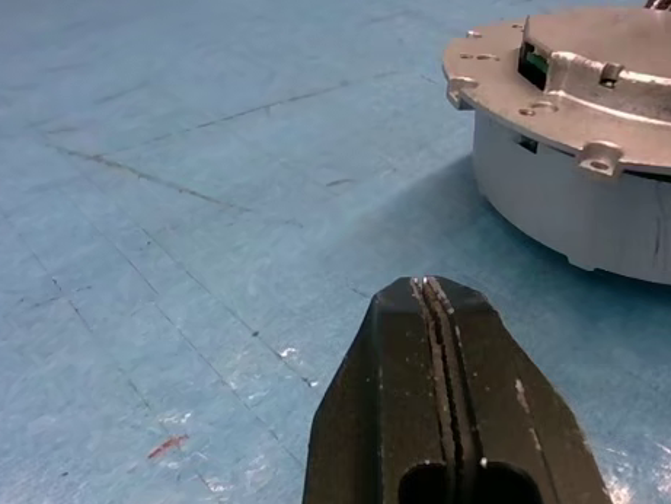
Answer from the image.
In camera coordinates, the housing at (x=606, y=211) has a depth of 113 mm.
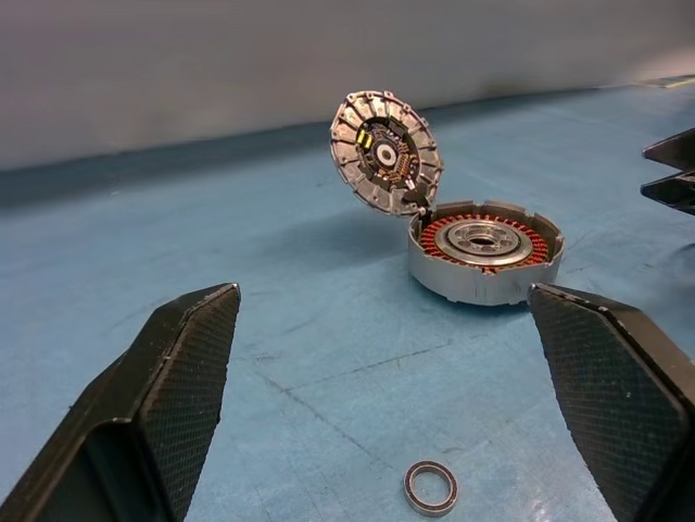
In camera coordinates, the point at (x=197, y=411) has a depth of 79 mm.
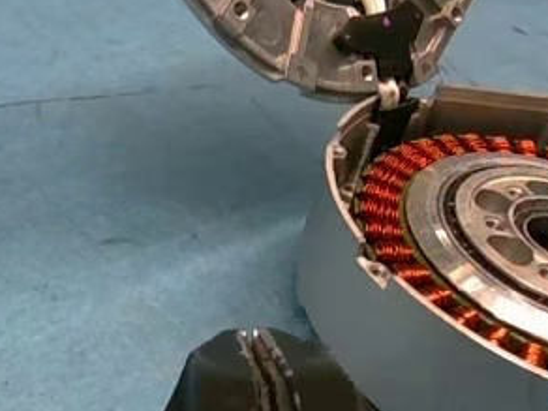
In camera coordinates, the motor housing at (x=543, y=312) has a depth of 128 mm.
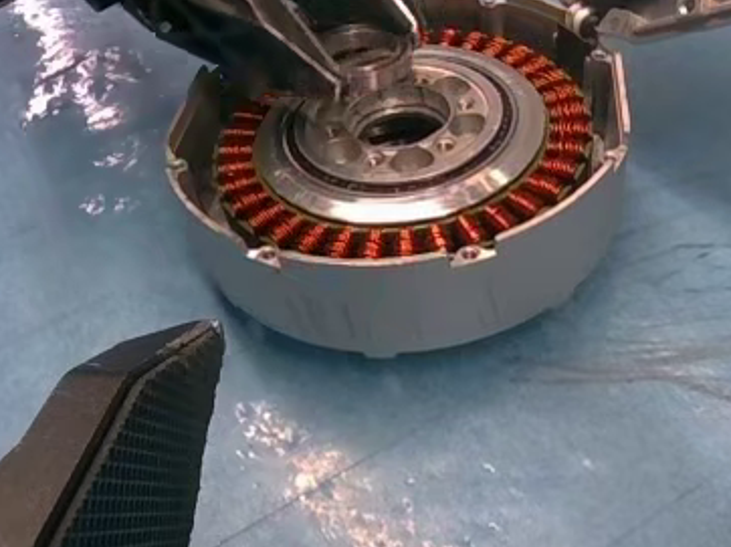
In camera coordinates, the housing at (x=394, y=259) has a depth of 131 mm.
